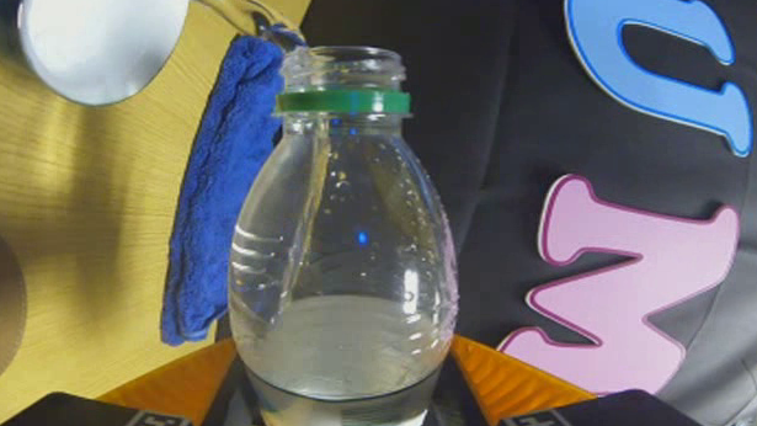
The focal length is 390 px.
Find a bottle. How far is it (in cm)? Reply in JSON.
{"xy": [345, 261], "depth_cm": 9.3}
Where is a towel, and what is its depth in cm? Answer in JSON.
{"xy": [235, 138], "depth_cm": 32.7}
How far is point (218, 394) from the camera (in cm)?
9.7
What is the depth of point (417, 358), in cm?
9.9
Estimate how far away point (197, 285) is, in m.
0.334
